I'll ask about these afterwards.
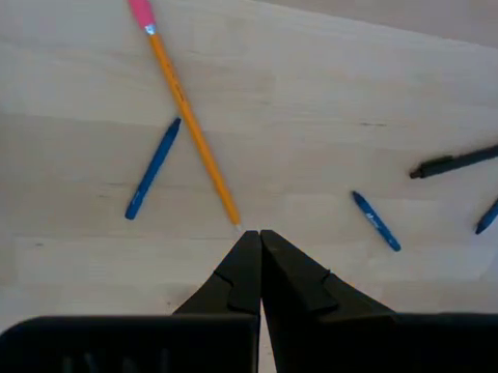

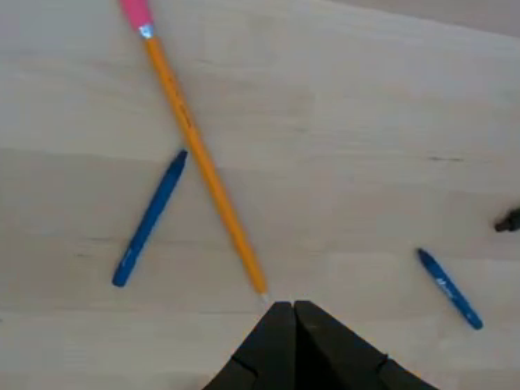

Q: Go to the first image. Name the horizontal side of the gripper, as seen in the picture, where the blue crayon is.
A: left
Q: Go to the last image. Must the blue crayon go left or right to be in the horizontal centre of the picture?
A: right
